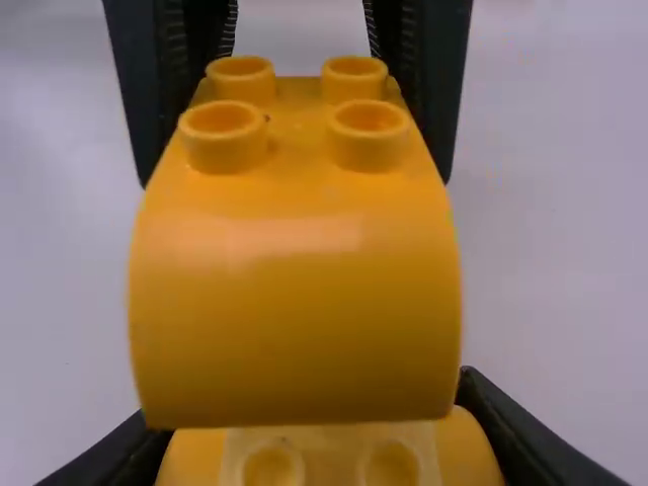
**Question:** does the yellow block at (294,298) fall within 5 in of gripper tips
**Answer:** yes

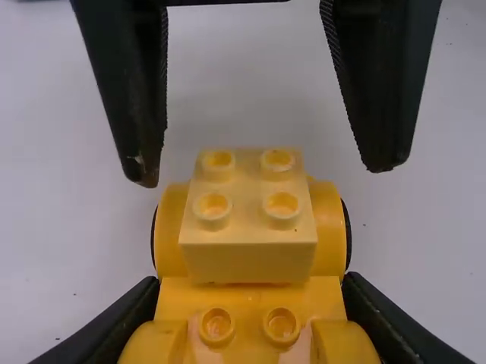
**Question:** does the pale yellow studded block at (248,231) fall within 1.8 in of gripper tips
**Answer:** yes

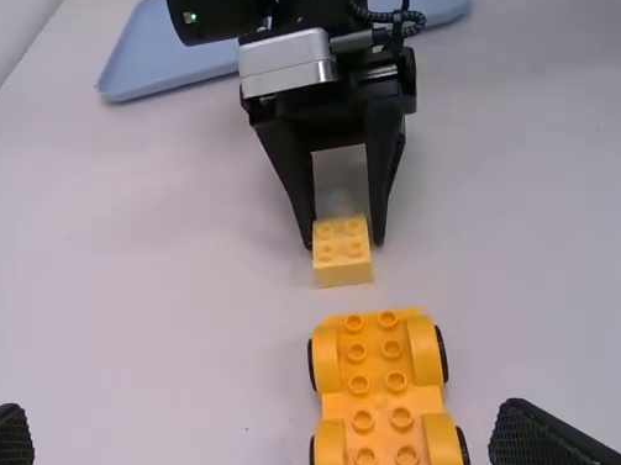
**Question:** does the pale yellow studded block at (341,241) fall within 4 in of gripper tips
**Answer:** no

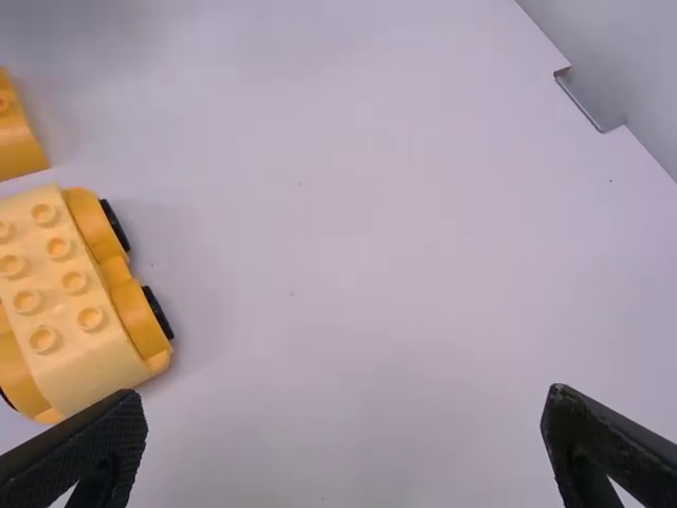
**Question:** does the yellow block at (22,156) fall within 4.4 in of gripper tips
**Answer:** no

